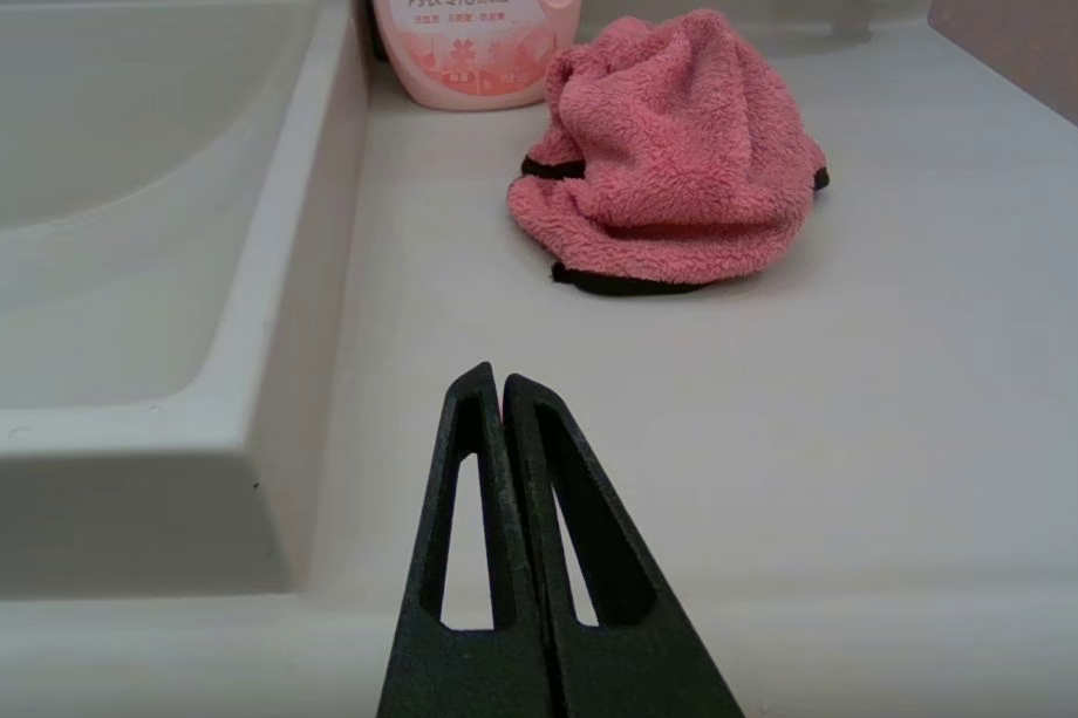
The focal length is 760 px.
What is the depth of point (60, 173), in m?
0.410
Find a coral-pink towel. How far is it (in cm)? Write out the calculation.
Pixel: (664, 154)
Opposite edges: (533, 242), (786, 85)
Span in pixels = sqrt((786 - 533)**2 + (242 - 85)**2) = 298 px
Real span ~ 12.1 cm
Distance from the camera = focal length * real span / span in pixels = 760 * 12.1 / 298 = 30.9 cm
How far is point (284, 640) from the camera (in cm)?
19.7
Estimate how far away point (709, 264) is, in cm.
28.8
